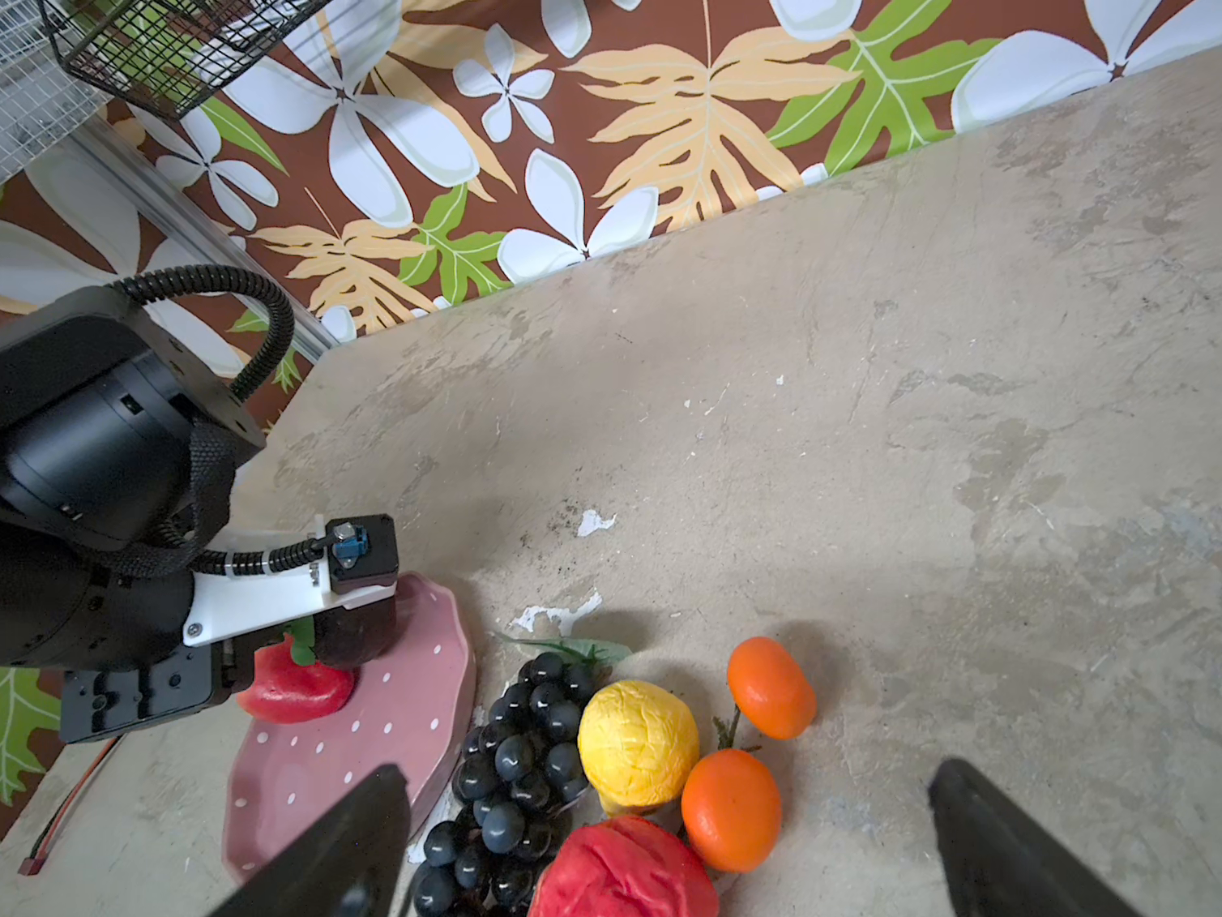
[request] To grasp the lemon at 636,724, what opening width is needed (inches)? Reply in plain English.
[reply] The width of the lemon at 636,724 is 2.1 inches.
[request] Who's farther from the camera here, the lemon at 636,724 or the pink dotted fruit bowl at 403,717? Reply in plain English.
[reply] Of the lemon at 636,724 and the pink dotted fruit bowl at 403,717, the more distant from the viewpoint is the pink dotted fruit bowl.
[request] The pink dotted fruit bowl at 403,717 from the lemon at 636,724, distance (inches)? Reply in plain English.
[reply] The straight-line distance between the pink dotted fruit bowl at 403,717 and the lemon at 636,724 is 7.7 inches.
